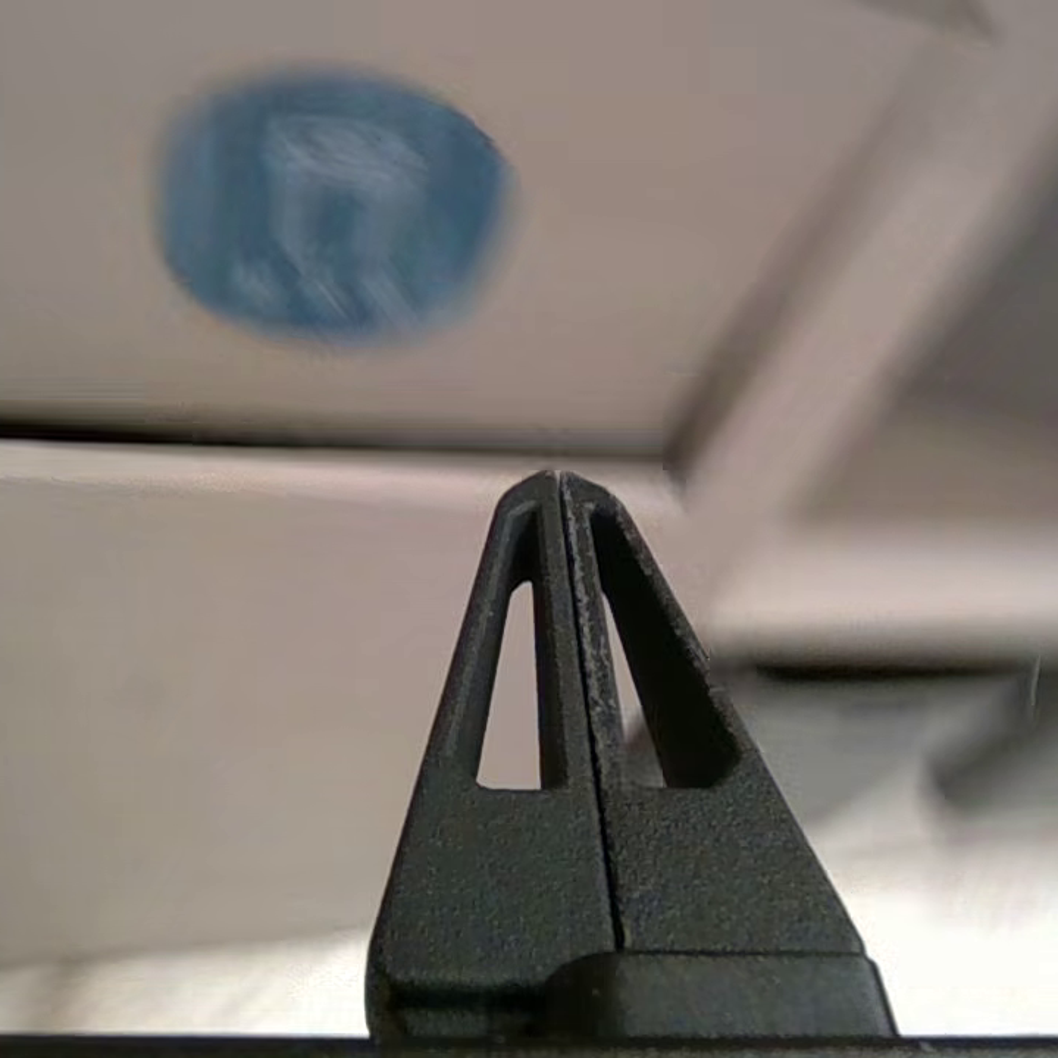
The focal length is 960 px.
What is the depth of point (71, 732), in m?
0.480
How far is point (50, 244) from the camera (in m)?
0.270
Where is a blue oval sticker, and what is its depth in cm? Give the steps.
Pixel: (331, 207)
Opposite edges: (160, 184), (499, 226)
Size in the image = √((499 - 160)² + (226 - 184)²) = 342 px
Actual size ≈ 9.7 cm
Distance from the camera = focal length · actual size / size in the image = 960 · 9.7 / 342 = 27.2 cm
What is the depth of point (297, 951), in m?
0.764
